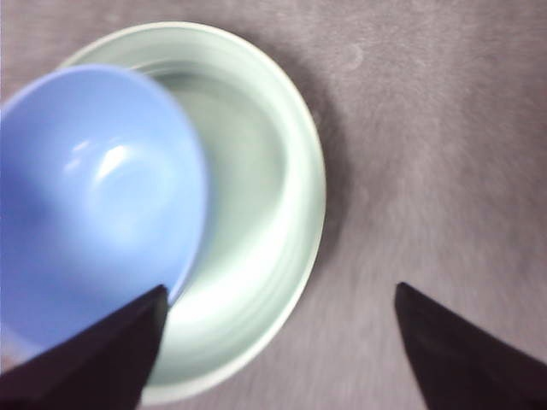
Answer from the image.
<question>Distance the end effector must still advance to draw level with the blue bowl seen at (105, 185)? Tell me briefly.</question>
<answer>12.6 cm more.</answer>
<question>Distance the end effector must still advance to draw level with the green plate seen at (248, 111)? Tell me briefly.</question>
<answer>12.1 cm more.</answer>
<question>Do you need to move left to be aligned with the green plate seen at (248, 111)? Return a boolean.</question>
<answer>true</answer>
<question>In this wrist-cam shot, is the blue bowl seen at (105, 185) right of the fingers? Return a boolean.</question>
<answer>false</answer>
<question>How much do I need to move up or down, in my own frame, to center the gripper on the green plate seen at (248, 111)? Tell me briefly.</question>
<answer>4.2 cm up in the tool frame.</answer>
